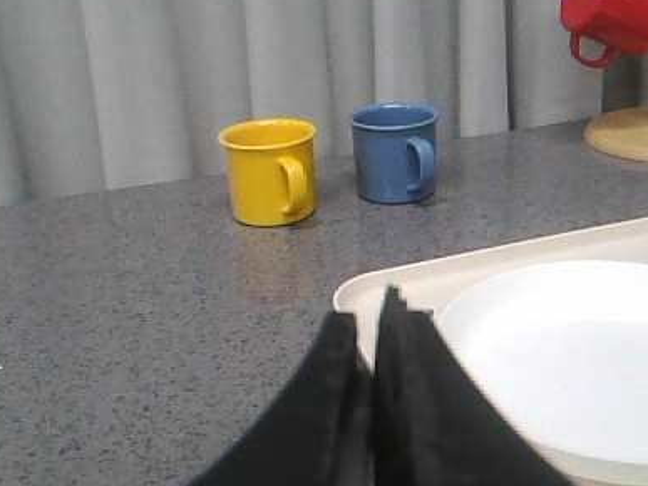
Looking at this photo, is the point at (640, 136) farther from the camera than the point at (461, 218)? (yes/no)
Yes.
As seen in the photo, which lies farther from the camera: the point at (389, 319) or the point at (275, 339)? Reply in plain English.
The point at (275, 339) sits farther back.
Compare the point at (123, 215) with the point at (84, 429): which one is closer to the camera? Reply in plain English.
It looks like the point at (84, 429) is nearer.
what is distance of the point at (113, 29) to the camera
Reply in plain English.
Estimated at 27.8 in.
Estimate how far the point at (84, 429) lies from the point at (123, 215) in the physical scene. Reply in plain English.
Best guess: 11.9 in.
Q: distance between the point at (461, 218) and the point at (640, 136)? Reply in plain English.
Straight line: 9.5 in.
